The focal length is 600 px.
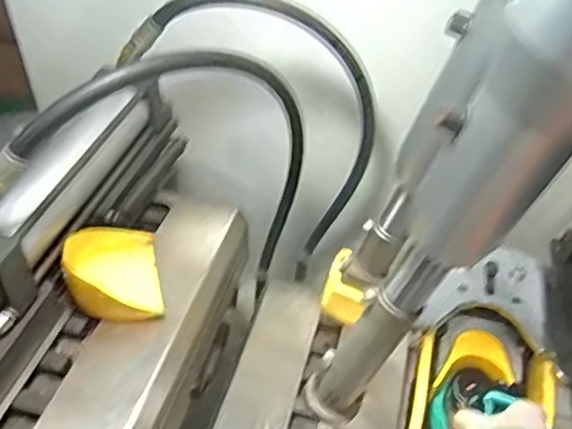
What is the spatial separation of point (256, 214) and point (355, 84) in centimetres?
28.0

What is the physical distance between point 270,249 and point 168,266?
23.2 cm

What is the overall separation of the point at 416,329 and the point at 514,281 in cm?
15.5

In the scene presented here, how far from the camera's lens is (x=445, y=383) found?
2.236 ft

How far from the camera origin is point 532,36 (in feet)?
0.85

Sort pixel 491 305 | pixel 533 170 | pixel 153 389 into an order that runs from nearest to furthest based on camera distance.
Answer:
pixel 533 170 → pixel 153 389 → pixel 491 305

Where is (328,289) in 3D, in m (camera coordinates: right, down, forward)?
(0.042, 0.074, 0.593)

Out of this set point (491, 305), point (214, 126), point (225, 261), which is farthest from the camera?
point (214, 126)

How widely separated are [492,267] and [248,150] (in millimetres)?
359

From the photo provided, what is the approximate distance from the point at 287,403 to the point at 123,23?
0.46 metres

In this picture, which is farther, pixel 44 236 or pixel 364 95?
pixel 364 95

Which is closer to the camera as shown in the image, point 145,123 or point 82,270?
point 82,270

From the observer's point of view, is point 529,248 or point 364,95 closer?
point 364,95

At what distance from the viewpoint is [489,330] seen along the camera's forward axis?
0.72 m

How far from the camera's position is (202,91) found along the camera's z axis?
2.551ft

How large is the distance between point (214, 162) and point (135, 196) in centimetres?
21.2

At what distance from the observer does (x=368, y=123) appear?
0.68 m

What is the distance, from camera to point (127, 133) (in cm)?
65.1

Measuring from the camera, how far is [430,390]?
66.7 cm

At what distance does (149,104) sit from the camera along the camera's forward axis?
686 millimetres

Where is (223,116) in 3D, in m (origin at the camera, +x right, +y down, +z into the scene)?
(-0.083, -0.131, 0.807)

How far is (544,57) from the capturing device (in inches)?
10.28

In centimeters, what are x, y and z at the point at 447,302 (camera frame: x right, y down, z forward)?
(19.4, 10.6, 71.7)
